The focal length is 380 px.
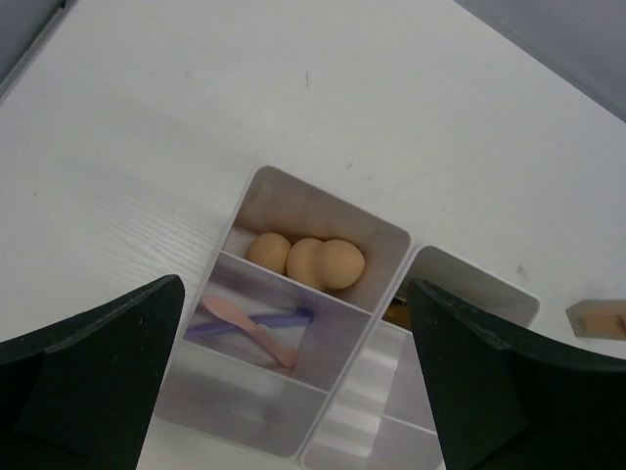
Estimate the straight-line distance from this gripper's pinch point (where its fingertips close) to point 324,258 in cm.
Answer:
9.9

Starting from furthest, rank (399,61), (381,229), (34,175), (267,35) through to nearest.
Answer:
(399,61), (267,35), (34,175), (381,229)

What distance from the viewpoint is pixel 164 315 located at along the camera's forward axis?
133 millimetres

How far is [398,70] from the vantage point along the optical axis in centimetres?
38.8

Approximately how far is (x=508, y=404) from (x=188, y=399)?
0.257 metres

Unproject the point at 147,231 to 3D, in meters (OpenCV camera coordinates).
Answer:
(-0.125, -0.007, 0.294)

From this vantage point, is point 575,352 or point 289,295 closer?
point 575,352

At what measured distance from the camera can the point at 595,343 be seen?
41.1 cm

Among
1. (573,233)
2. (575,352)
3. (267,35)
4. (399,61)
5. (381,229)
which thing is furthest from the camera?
(573,233)

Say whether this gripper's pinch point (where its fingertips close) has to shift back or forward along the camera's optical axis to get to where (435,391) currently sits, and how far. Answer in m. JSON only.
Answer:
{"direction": "back", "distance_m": 0.031}

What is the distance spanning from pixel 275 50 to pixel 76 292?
26.4cm

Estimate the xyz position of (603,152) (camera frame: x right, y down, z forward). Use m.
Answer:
(0.361, -0.108, 0.462)

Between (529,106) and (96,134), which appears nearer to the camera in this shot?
(96,134)

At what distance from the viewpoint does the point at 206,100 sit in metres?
0.324

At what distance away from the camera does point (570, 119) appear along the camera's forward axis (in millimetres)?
453

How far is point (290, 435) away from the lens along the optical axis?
0.253 m

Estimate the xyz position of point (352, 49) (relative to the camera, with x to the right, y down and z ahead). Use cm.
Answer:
(4.3, -18.9, 37.6)

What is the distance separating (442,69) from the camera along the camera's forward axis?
0.406 meters

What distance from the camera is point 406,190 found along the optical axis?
0.369 meters

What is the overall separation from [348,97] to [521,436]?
34.2 cm

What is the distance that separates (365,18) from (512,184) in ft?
0.765

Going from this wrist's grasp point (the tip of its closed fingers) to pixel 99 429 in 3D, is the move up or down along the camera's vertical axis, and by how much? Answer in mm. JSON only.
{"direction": "down", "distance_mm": 29}

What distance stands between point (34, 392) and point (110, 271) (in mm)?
233

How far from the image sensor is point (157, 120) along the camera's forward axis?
12.18 inches

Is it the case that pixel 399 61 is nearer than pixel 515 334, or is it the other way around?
pixel 515 334

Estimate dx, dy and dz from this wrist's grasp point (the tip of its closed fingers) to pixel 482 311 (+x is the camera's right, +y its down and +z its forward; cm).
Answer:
(5.3, 0.3, -4.5)

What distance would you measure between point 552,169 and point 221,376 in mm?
415
